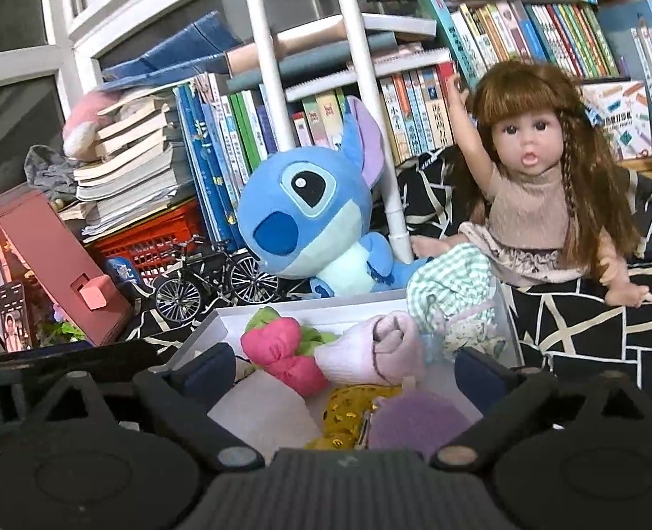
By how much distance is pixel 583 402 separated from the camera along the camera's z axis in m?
0.065

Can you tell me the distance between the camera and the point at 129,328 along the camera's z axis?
0.509 m

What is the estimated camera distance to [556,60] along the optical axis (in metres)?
0.366

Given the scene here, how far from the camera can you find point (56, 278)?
426mm

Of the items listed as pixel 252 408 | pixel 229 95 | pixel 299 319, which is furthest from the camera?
pixel 229 95

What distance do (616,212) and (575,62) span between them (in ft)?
0.815

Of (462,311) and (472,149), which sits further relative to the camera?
(472,149)

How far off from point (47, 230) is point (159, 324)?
22.4 cm

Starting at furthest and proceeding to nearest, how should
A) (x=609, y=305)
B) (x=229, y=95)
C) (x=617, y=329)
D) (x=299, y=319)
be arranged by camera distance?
1. (x=229, y=95)
2. (x=299, y=319)
3. (x=609, y=305)
4. (x=617, y=329)

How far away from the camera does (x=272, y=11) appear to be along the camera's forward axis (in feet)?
2.026

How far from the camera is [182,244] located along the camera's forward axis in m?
0.462

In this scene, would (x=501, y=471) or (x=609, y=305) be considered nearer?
(x=501, y=471)

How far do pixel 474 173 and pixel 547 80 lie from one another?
118mm

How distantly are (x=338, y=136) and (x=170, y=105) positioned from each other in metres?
0.246

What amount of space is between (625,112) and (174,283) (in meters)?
0.612

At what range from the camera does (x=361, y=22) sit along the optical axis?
0.351 metres

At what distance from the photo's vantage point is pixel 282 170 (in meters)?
0.339

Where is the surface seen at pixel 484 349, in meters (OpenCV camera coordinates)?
(0.109, 0.059, 0.241)

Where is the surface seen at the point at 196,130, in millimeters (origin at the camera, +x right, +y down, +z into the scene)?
(-167, -169, 440)

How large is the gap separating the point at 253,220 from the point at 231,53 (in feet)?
0.847

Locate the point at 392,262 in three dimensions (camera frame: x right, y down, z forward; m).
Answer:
(0.064, -0.002, 0.357)

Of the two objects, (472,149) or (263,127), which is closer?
(472,149)

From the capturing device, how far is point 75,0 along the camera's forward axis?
22.31 inches
